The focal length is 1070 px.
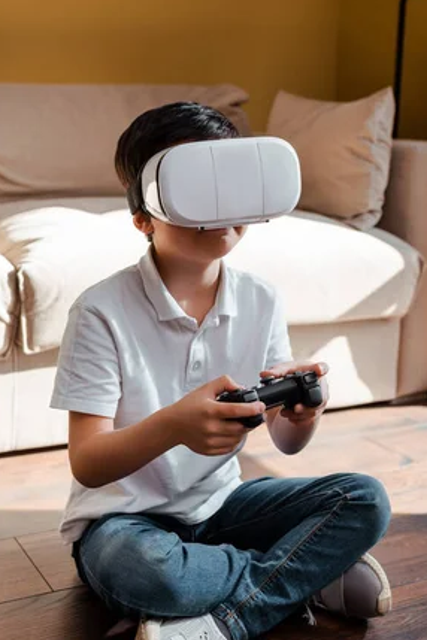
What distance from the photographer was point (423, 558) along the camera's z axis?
179cm

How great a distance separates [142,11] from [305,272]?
52.0 inches

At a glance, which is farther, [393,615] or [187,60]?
[187,60]

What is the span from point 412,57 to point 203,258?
217 cm

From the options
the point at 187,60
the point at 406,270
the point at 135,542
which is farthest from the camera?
the point at 187,60

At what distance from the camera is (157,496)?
4.98ft

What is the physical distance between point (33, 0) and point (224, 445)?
2.25 metres

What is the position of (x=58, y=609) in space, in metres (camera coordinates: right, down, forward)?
(-0.23, 0.43, 1.58)

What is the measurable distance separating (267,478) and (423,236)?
1184 mm

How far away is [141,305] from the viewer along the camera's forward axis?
1.50m

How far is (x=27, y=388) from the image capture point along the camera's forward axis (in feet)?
7.20

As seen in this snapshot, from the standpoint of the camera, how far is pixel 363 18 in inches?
141

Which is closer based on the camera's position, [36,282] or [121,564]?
[121,564]

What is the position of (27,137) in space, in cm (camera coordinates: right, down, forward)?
(-48, -47, 277)

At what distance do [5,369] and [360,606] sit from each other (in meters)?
0.94

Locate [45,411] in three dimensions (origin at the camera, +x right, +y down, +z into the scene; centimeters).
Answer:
(-35, 19, 222)

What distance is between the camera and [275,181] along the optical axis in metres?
1.18

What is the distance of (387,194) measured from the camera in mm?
2779

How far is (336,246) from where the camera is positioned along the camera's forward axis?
2.48m

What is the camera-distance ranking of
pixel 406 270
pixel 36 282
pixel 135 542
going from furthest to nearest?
pixel 406 270 > pixel 36 282 > pixel 135 542

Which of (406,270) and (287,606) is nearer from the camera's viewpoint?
(287,606)

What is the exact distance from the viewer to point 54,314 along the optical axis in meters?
2.12

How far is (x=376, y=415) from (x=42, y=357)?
2.82 feet
